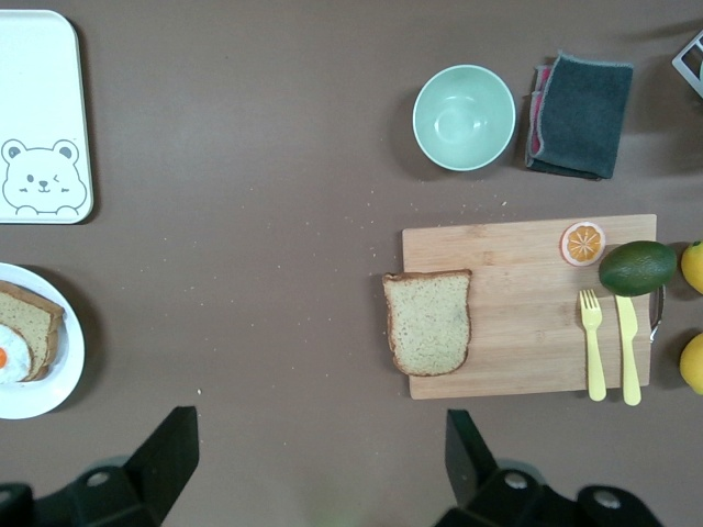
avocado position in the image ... <637, 267>
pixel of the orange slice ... <581, 243>
